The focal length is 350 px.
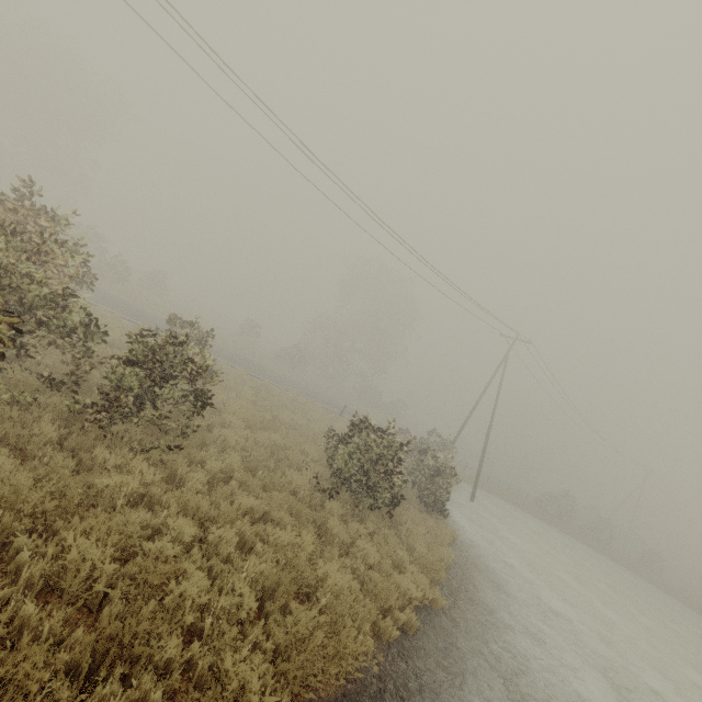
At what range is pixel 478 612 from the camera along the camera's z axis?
8992mm

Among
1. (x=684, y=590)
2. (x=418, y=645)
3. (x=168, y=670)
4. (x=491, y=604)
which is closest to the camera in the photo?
(x=168, y=670)

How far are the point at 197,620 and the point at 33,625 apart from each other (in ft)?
5.73

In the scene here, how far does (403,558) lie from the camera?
8.77m

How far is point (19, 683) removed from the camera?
2.70 metres

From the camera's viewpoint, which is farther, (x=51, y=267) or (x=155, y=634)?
(x=51, y=267)

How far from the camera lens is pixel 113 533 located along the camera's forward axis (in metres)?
4.36

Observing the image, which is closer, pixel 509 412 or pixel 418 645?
pixel 418 645

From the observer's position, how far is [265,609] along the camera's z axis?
4.98 m

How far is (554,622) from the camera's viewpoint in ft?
37.2

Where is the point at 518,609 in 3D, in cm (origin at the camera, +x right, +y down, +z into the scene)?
(507, 784, 1065)

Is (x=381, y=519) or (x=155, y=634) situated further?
(x=381, y=519)

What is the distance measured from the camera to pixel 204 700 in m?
3.44

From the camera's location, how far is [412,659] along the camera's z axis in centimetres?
600

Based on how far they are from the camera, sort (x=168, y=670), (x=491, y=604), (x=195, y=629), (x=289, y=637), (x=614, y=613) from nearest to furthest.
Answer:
(x=168, y=670), (x=195, y=629), (x=289, y=637), (x=491, y=604), (x=614, y=613)

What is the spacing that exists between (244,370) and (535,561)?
18983mm

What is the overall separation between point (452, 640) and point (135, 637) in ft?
21.1

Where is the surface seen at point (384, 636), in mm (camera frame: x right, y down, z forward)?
(577, 4926, 6051)
